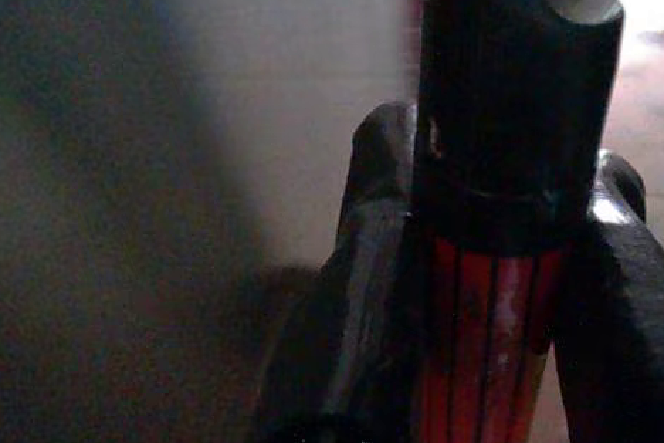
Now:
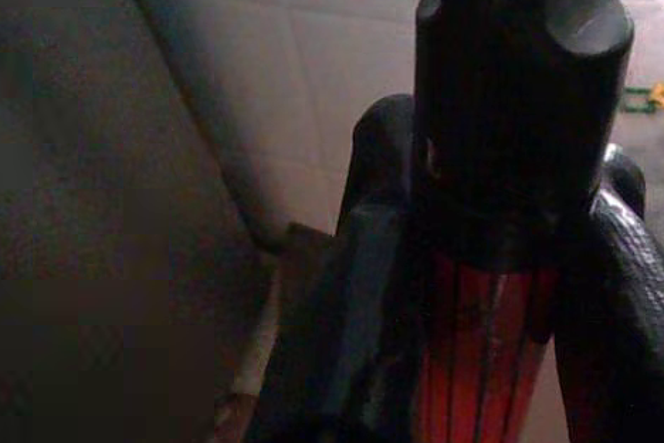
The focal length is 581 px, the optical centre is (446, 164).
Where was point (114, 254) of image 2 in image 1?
[176, 261]
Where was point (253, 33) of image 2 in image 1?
[255, 97]
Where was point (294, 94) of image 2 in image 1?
[287, 141]
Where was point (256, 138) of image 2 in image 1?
[257, 185]
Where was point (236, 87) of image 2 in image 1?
[241, 143]
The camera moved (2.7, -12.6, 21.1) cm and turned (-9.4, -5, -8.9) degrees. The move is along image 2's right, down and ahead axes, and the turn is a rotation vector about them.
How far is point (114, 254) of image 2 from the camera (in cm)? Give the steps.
Same point in image 1: (176, 261)
Lens distortion: small
Without the rotation = (176, 261) rotated by (9.4, 5, 8.9) degrees = (233, 126)
Disparity in y = 126 - 254 = -128 px
Pixels from centre = 126 - 164 = -38 px
Depth = (focal length * move down - pixels from centre * move ahead) / disparity = (581 * (-12.6) - (-38) * 21.1) / (-128) = (-7320.6 - (-801.8)) / (-128) = -6518.8 / (-128) = 50.9 cm
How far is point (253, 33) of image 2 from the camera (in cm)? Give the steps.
Same point in image 1: (255, 97)
Lens distortion: small
Without the rotation = (255, 97) rotated by (9.4, 5, 8.9) degrees = (324, -25)
Disparity in x = 324 - 253 = 71 px
Pixels from centre = 324 - 446 = -122 px
Depth = (focal length * move right - pixels from centre * move ahead) / disparity = (581 * 2.7 - (-122) * 21.1) / 71 = (1568.7 - (-2574.2)) / 71 = 4142.9 / 71 = 58.4 cm
